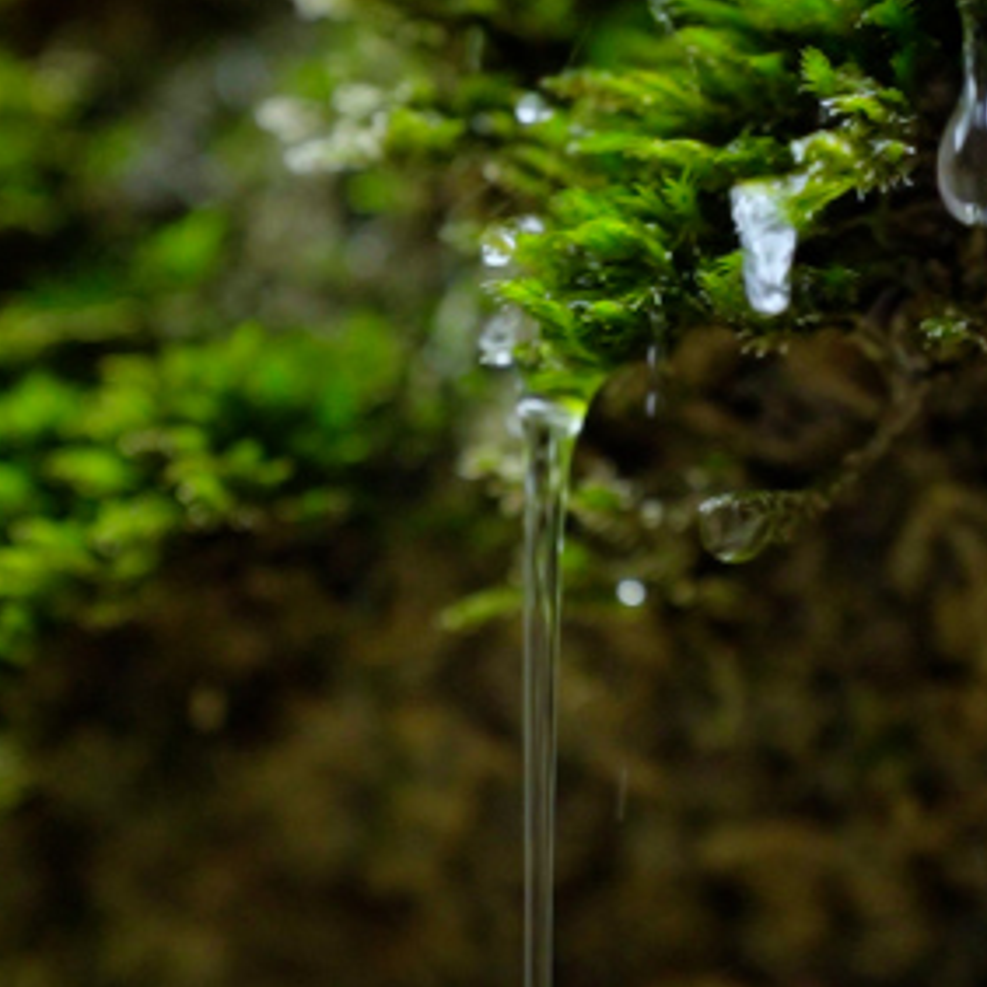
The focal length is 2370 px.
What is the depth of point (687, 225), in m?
0.13
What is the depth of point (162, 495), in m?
0.15
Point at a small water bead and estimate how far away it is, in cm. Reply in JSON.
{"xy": [985, 131], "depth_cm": 12.9}
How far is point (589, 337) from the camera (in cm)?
13.1
